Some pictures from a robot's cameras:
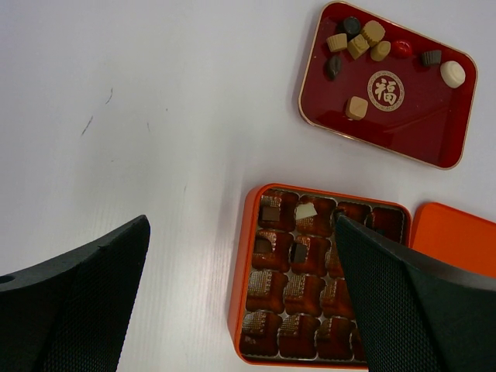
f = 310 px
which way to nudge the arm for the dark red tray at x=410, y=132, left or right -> Right, no doubt.
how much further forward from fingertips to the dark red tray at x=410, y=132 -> 9.3 inches more.
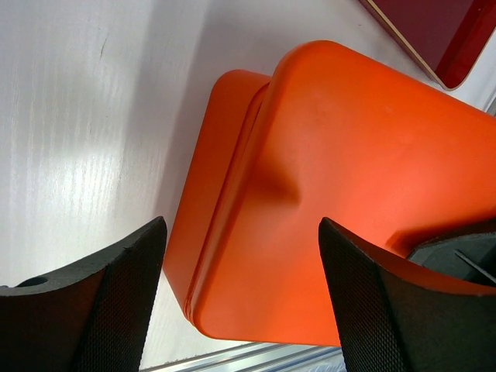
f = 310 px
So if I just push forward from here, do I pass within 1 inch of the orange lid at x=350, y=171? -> no
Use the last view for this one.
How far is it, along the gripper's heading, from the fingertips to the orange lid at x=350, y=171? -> Around 1.1 inches forward.
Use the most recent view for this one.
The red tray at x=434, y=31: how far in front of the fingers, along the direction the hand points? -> 8.9 inches along the approach axis.
